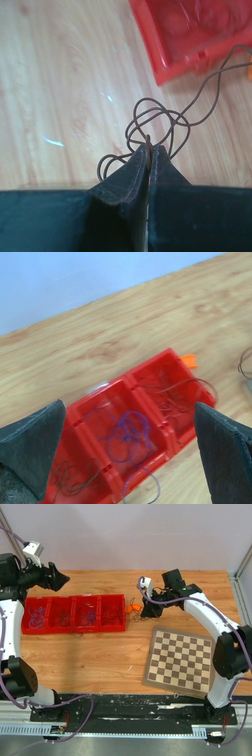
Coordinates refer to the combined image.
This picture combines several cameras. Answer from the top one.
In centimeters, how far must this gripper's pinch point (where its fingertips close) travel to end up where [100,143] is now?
18.6

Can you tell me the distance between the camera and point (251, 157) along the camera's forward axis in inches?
10.52

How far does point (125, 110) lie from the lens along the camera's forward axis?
0.318 metres

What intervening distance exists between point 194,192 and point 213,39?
0.298 meters

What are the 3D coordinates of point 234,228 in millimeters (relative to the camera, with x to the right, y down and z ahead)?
(15, 14, 29)

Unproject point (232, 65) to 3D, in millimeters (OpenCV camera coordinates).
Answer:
(138, -78, 276)

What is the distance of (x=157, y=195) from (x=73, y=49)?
34.3cm

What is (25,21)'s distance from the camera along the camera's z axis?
369mm

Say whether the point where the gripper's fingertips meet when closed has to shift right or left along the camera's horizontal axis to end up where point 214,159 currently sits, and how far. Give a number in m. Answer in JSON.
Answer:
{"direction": "right", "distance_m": 0.100}

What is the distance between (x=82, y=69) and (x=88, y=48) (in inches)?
1.26

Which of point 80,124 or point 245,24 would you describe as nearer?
point 245,24

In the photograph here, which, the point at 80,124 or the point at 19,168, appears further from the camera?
the point at 19,168

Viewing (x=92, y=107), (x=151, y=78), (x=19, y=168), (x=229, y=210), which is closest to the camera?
(x=229, y=210)

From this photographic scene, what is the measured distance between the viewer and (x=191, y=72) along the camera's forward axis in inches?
11.51

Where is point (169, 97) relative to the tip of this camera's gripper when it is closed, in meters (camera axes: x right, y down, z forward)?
(0.044, -0.056, 0.152)

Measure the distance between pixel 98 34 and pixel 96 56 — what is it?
3.2 centimetres

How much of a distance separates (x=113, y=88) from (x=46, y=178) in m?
0.165

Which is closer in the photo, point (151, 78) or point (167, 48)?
point (167, 48)

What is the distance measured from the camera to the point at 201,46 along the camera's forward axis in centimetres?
28.7

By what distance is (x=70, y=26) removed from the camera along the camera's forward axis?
347 millimetres

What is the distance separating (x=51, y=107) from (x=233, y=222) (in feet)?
1.139

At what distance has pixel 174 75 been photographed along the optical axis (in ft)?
0.795

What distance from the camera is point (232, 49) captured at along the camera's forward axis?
0.208 meters

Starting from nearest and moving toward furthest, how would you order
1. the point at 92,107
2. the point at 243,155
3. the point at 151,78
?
1. the point at 243,155
2. the point at 151,78
3. the point at 92,107

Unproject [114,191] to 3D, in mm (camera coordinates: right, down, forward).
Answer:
(-4, 22, 77)

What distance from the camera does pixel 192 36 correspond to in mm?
290

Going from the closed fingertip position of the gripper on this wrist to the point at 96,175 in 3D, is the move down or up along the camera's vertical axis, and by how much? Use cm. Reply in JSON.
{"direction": "down", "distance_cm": 5.3}
